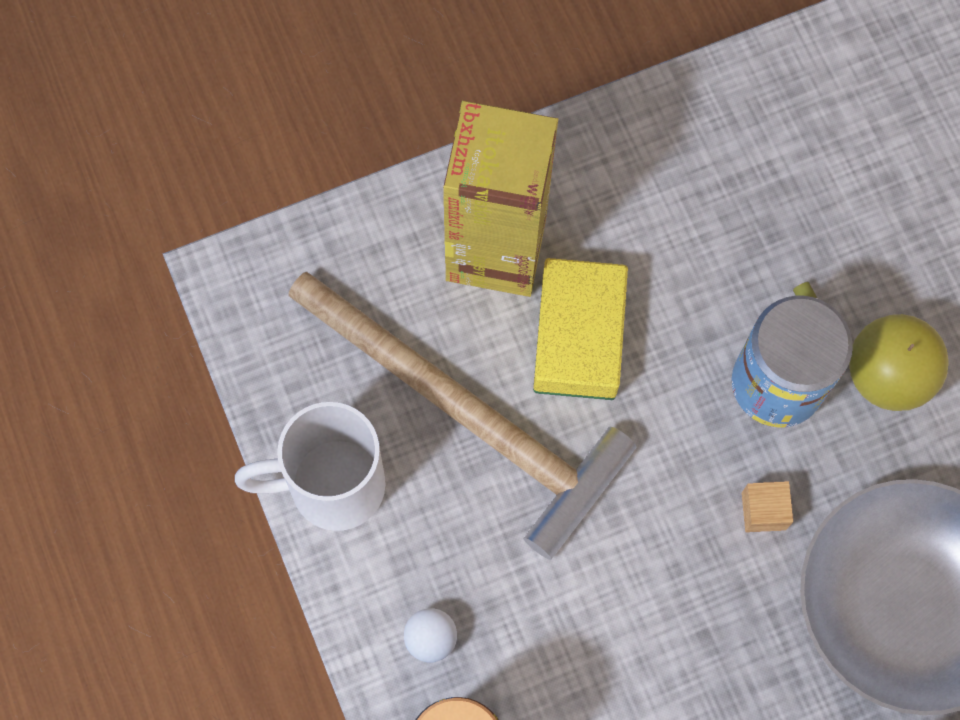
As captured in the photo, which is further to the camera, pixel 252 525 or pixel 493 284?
pixel 252 525

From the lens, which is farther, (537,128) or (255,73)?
(255,73)

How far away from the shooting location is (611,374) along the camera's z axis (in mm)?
1360

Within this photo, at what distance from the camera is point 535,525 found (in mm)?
1345

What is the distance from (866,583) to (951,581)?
0.213 feet

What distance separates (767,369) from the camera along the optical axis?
129.1cm

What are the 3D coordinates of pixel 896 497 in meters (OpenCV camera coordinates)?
(0.316, 0.104, 1.346)

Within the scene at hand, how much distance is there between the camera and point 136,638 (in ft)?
6.82

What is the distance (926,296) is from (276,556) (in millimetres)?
955

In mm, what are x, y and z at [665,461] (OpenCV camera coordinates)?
(145, 79, 1382)

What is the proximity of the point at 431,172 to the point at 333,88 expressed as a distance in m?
0.87

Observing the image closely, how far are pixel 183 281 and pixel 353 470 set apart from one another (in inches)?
8.25

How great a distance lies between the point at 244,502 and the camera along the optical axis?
6.980 feet

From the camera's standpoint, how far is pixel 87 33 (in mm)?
2307

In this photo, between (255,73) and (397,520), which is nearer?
(397,520)

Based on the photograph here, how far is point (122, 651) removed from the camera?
207.4cm

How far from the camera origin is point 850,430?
139.0 centimetres
